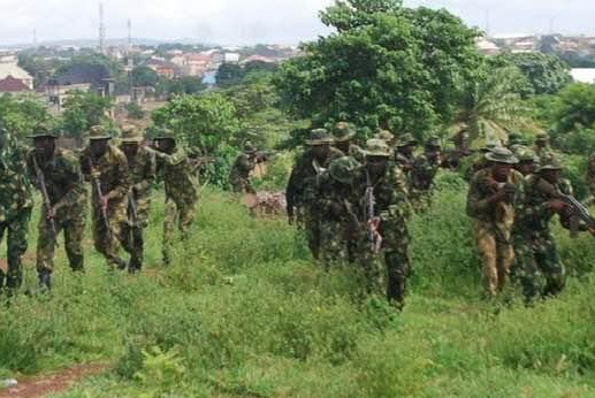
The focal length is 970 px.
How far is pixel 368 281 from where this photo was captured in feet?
30.9

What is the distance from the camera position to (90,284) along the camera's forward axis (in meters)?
9.98

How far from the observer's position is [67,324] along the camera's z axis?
8487 mm

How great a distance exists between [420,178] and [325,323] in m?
8.29

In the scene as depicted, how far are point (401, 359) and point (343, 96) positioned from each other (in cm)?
1738

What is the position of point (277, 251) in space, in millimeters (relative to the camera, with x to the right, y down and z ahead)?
(-258, 687, 12698)

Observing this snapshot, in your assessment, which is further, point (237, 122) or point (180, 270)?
point (237, 122)

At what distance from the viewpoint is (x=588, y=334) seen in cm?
810

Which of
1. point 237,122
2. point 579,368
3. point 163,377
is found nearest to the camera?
point 163,377

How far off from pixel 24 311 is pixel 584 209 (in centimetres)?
539

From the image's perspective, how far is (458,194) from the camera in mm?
14469

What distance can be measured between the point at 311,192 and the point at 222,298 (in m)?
2.17

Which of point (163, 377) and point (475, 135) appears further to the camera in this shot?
point (475, 135)

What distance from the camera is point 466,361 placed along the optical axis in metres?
7.82

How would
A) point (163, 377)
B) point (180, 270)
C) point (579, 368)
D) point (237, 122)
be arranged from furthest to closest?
point (237, 122) > point (180, 270) > point (579, 368) > point (163, 377)

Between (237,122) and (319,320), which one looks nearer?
(319,320)

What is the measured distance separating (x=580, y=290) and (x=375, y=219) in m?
2.01

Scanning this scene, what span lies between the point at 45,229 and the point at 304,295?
321cm

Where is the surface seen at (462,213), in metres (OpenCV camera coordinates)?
(2.11, 0.19, 12.67)

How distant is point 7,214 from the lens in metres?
9.76

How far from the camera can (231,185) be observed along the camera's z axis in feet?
70.1

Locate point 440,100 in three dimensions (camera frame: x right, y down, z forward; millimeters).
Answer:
(3777, -2609, 26351)

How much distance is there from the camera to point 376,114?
23.7 metres
